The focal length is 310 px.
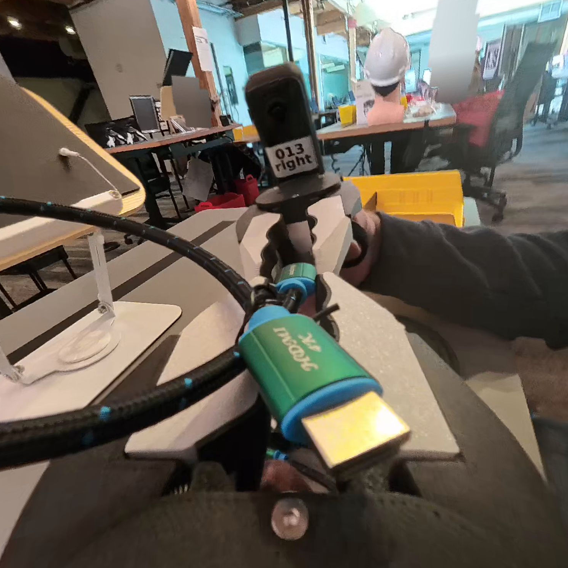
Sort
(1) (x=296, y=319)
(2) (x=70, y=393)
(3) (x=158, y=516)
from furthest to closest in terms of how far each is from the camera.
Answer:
(2) (x=70, y=393), (1) (x=296, y=319), (3) (x=158, y=516)

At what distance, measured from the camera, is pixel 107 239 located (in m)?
3.50

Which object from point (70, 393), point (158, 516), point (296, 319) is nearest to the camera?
point (158, 516)

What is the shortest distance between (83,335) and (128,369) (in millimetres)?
117

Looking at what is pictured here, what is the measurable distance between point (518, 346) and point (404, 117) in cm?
136.2

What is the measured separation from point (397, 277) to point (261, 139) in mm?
189

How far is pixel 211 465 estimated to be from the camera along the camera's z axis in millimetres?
57

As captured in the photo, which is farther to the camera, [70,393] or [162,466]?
[70,393]

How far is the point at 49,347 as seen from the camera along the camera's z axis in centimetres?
43.6

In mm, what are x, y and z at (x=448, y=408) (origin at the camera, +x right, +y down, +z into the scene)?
(38, 29, 68)

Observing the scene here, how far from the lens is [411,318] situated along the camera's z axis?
369mm

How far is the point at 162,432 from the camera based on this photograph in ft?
0.21

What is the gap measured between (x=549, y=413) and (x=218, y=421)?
1277 mm

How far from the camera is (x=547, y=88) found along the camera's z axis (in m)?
4.85

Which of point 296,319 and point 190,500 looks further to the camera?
point 296,319

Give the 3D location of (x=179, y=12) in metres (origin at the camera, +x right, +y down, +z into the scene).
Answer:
(-1.262, -3.297, 4.040)

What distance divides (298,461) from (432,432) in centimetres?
20.4

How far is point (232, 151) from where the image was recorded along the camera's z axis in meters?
3.53

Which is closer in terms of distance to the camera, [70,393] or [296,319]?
[296,319]

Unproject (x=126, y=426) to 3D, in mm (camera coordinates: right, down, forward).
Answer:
(-28, 26, 54)

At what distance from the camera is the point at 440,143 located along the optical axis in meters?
2.34

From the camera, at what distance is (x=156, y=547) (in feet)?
0.14

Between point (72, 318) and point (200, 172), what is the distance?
354.9 cm
